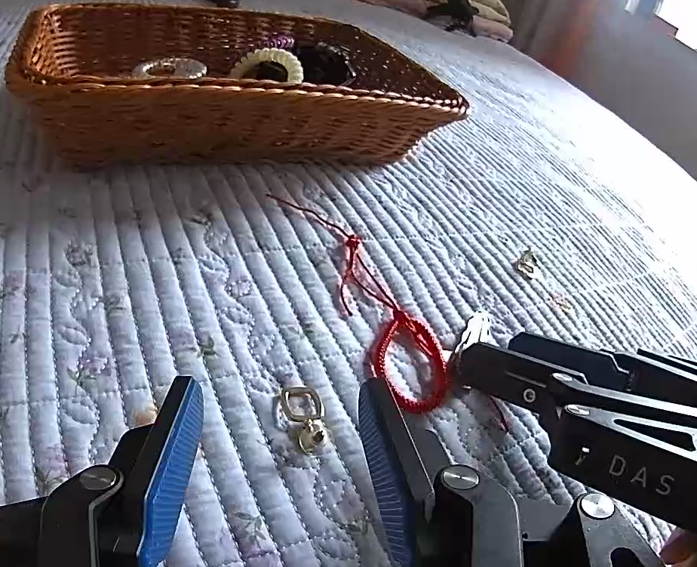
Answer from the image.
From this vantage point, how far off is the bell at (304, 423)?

About 15.8 cm

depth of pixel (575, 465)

About 11.3 cm

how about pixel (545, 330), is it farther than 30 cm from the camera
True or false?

False

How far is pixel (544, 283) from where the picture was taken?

About 27.9 cm

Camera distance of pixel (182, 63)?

About 27.7 cm

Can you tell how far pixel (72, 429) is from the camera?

About 12.5 cm

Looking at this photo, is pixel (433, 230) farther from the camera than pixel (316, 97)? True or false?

True

